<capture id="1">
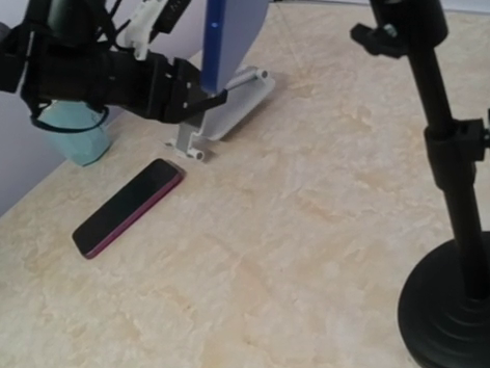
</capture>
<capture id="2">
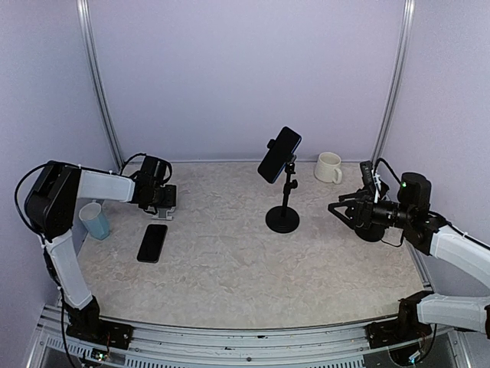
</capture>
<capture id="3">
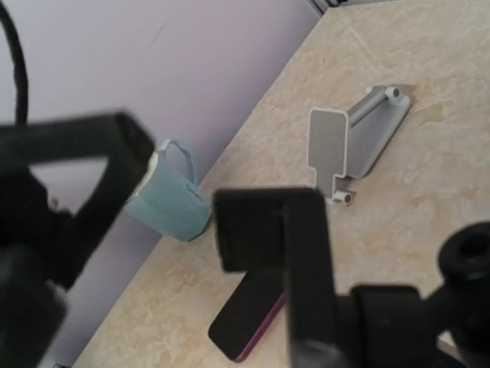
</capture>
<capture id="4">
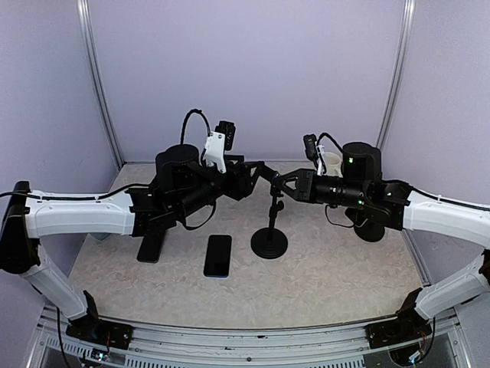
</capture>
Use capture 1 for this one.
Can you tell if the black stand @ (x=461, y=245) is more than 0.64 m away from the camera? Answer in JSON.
{"value": false}

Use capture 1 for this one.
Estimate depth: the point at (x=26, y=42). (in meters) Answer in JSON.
{"value_m": 0.46}

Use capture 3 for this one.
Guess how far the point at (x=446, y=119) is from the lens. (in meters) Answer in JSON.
{"value_m": 0.51}

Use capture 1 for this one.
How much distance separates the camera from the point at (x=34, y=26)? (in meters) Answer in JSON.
{"value_m": 0.46}

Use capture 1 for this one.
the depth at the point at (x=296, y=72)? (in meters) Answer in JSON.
{"value_m": 0.68}

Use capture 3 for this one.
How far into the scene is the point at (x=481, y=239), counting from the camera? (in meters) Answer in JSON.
{"value_m": 0.11}

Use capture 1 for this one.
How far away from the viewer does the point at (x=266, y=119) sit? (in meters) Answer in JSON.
{"value_m": 0.63}

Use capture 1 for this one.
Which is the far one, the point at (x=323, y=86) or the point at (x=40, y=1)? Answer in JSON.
{"value": "point at (x=323, y=86)"}

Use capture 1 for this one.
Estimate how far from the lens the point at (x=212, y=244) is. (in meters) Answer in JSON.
{"value_m": 0.50}

